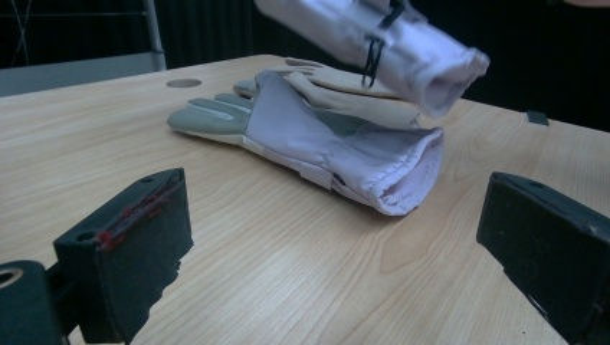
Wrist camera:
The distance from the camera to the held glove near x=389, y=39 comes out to 18.1 cm.
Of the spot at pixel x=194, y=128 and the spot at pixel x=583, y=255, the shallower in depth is the spot at pixel x=583, y=255.
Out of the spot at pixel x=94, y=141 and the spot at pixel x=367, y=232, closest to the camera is the spot at pixel x=367, y=232.
